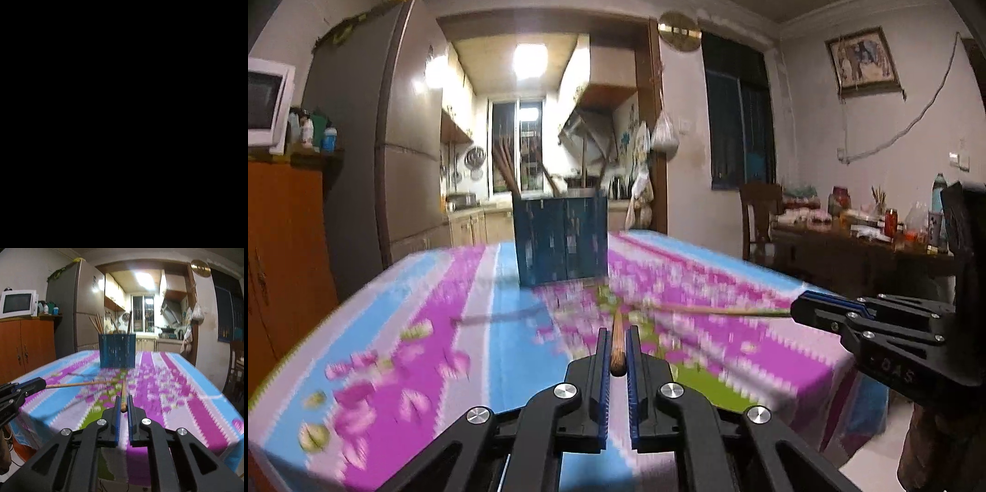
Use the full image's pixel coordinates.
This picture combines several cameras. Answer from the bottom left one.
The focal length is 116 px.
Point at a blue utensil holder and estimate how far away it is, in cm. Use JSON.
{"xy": [117, 350], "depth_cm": 42.7}
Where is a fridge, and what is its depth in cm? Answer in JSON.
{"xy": [78, 309], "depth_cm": 95.6}
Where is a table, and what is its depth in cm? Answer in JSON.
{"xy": [188, 398], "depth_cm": 24.0}
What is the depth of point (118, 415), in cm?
8.6
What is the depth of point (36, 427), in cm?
16.2
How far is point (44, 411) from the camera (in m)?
0.193
